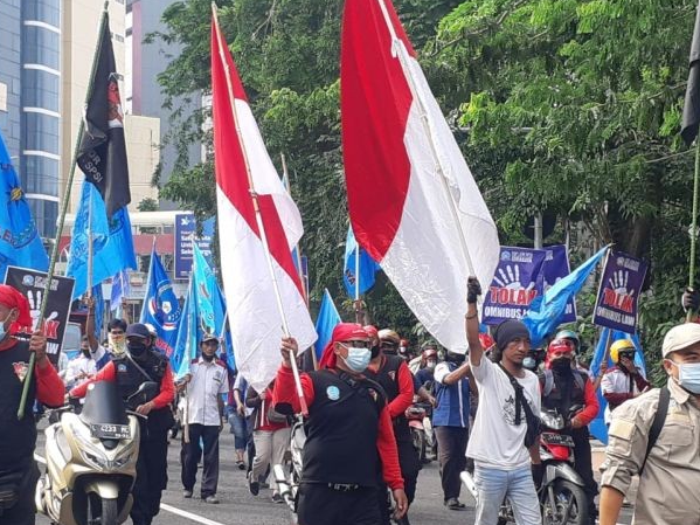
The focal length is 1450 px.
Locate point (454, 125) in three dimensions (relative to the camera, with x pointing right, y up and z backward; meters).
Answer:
(1.66, 2.18, -23.26)

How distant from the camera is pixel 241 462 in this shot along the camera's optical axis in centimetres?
1859

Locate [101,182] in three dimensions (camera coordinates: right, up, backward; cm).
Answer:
(-156, 50, -911)

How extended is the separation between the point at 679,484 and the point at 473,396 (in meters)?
3.40

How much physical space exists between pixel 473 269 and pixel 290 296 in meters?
1.39

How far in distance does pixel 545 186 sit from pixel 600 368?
2.29 metres

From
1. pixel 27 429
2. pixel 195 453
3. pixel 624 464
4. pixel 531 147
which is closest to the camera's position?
pixel 624 464

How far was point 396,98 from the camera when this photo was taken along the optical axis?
26.2 feet

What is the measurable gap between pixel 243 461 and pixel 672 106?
23.0ft

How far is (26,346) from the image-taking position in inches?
275

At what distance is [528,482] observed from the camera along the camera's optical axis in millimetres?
8145

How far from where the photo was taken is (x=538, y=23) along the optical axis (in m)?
16.1

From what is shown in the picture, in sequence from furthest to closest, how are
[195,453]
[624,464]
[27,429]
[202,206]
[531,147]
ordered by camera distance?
[202,206]
[531,147]
[195,453]
[27,429]
[624,464]

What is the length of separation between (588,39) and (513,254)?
2.73m

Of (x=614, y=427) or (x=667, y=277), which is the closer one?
(x=614, y=427)

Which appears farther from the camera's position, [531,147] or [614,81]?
[531,147]

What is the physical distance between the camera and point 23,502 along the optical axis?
22.0 ft

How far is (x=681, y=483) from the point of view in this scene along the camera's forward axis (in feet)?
17.9

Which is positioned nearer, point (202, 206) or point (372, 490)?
point (372, 490)

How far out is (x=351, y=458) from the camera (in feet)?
24.3

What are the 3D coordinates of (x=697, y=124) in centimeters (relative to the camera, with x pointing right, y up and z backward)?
(319, 127, -1342)

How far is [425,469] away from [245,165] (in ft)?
34.2

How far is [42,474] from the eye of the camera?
13100mm
